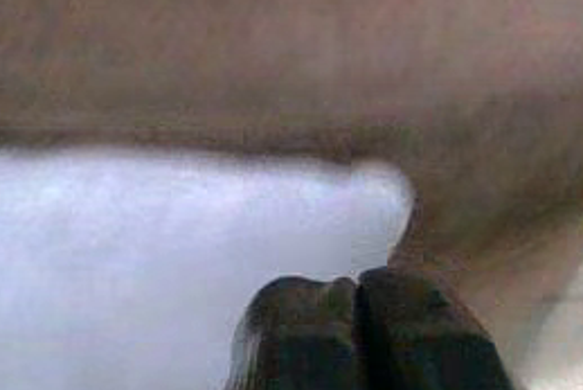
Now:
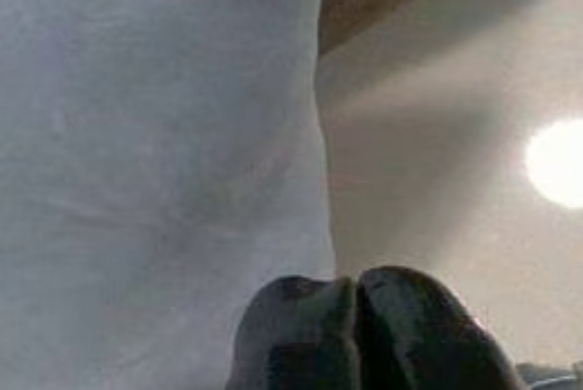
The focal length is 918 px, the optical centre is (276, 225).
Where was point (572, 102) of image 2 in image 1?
out of view
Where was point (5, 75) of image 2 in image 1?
out of view
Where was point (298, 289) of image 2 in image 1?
on the gripper
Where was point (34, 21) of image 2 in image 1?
out of view
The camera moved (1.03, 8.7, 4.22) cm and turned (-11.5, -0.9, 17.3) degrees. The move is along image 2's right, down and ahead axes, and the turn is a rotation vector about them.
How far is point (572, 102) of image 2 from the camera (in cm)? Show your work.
Match in image 1: out of view, so can't triangulate
Depth ≈ 59.6 cm
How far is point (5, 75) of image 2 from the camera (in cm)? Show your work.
Match in image 1: out of view, so can't triangulate
Depth ≈ 23.1 cm
